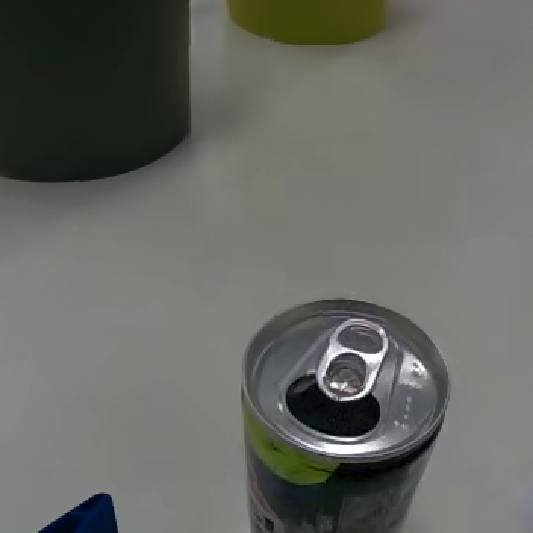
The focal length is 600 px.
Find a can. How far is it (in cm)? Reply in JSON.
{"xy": [344, 459], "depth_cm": 13.5}
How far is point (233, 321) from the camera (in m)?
0.299
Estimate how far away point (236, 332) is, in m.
0.294
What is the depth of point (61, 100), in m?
0.335
